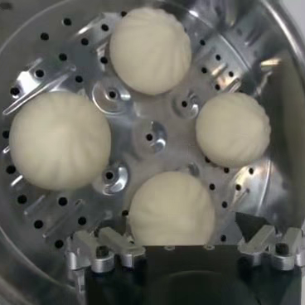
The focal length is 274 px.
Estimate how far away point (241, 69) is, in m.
0.29
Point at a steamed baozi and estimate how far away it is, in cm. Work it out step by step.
Position in the image: (150, 51)
Endpoints: (120, 20), (180, 80)
Apparent size = √((180 − 120)² + (80 − 20)²) = 85 px
Real size ≈ 7.2 cm
Depth = focal length × real size / apparent size = 274 × 7.2 / 85 = 23.2 cm
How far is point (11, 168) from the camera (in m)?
0.22
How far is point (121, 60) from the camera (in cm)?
22.8
